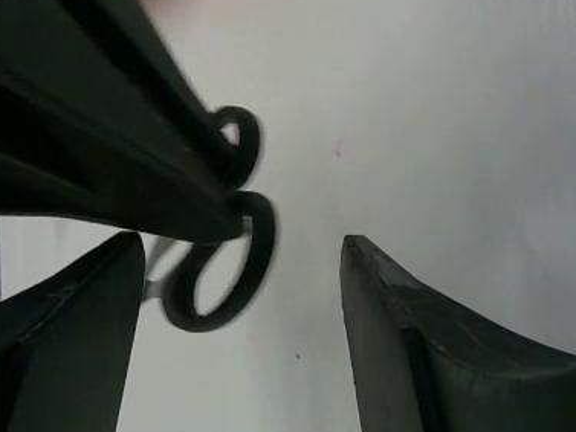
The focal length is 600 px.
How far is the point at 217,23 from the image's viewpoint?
1.053 feet

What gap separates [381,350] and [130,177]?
0.061 meters

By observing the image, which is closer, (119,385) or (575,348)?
(119,385)

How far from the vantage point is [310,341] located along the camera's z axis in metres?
0.273

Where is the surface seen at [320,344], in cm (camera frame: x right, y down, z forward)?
(1.4, 5.7, 26.9)

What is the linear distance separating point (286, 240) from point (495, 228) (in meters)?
0.104

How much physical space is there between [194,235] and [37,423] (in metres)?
0.066

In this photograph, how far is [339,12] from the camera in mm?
258

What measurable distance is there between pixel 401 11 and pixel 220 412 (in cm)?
22.0

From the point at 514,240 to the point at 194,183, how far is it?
0.406ft

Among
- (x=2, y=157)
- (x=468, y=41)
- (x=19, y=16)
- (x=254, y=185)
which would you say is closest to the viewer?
(x=19, y=16)

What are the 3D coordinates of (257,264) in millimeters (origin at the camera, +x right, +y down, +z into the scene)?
(-7, 11, 142)

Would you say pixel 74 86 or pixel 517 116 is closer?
pixel 74 86

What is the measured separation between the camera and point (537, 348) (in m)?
0.080

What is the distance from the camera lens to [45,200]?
13.1 cm

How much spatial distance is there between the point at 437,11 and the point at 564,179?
79 mm

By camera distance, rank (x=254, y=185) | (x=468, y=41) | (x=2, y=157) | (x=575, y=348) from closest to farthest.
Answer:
(x=2, y=157) → (x=575, y=348) → (x=468, y=41) → (x=254, y=185)

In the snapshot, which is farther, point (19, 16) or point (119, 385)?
point (119, 385)

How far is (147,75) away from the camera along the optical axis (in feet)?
0.412

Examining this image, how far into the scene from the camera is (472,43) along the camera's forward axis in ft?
0.701

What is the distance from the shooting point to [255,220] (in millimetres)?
141

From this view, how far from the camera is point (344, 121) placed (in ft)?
0.845

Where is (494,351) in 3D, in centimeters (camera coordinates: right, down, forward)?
(2.6, 1.7, 7.8)
